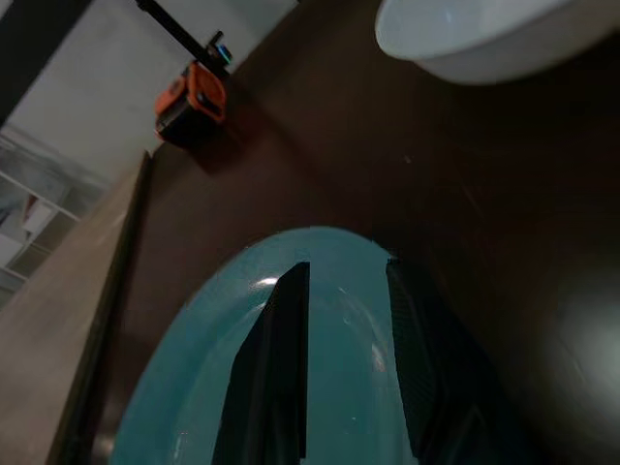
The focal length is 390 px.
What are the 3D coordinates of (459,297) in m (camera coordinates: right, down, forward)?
(0.057, 0.028, 0.148)

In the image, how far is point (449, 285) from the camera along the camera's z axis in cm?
15.3

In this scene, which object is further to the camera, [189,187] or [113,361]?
[189,187]

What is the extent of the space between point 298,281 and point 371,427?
0.08m

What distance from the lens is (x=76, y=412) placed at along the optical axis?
31.8 centimetres

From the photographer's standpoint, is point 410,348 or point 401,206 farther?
point 401,206

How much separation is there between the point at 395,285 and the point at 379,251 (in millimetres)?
79

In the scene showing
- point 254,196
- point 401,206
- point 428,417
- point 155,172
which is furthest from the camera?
point 155,172

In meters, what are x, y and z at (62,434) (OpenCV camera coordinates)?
(-0.194, 0.164, 0.302)

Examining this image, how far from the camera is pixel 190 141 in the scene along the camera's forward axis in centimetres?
52.1

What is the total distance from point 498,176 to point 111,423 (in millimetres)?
294

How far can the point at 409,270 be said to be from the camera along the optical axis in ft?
0.31

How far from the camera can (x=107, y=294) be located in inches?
16.38

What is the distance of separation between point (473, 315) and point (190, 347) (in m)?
0.17

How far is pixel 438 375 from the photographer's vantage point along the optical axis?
0.07 m

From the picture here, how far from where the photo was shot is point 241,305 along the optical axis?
9.33 inches

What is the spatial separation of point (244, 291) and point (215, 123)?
32.8cm

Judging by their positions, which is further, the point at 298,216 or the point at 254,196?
the point at 254,196

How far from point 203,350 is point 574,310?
0.650 ft

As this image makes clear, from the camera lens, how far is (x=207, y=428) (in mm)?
206

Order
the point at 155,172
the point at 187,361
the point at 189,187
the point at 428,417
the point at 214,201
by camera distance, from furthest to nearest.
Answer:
the point at 155,172 → the point at 189,187 → the point at 214,201 → the point at 187,361 → the point at 428,417

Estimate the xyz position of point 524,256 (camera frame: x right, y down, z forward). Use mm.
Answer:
(76, 11, 138)

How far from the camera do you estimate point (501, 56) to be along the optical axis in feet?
0.51
